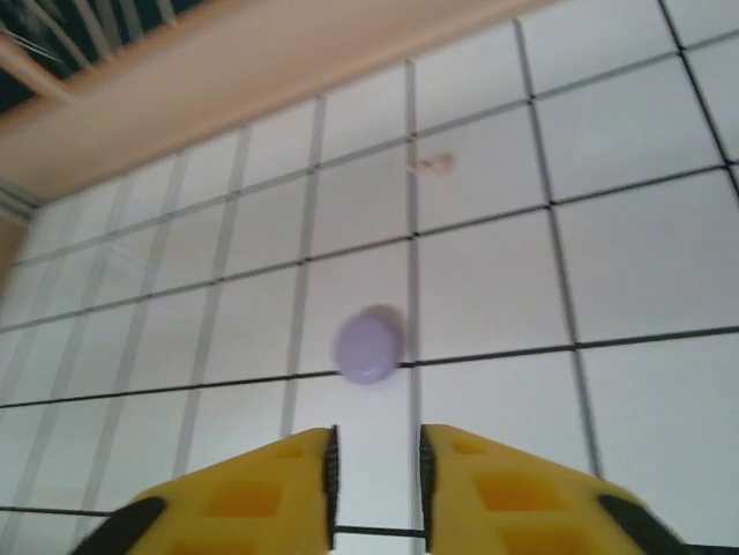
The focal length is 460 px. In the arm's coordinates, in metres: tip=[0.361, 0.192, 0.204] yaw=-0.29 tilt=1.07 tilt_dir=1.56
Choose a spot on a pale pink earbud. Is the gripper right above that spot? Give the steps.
Pale pink earbud: pixel (434, 164)
Going straight down, the gripper lands at: (541, 511)
Error right in the picture ≈ -0.032 m
Error up in the picture ≈ 0.253 m
Picture right, in the arm's axes = (cos(yaw), sin(yaw)) = (cos(-0.29), sin(-0.29)) = (0.958, -0.286)
Picture up, in the arm's axes = (-sin(yaw), cos(yaw)) = (0.286, 0.958)
Move = error right × picture right + error up × picture up = -0.032 × (0.958, -0.286) + 0.253 × (0.286, 0.958) = (0.042, 0.252) m
New position = tip + move = (0.361, 0.192) + (0.042, 0.252) = (0.403, 0.444) m
Distance to move = √(0.042² + 0.252²) = 0.255 m
Lined up (within 0.02 m)? 0.255 ≥ 0.02, so no
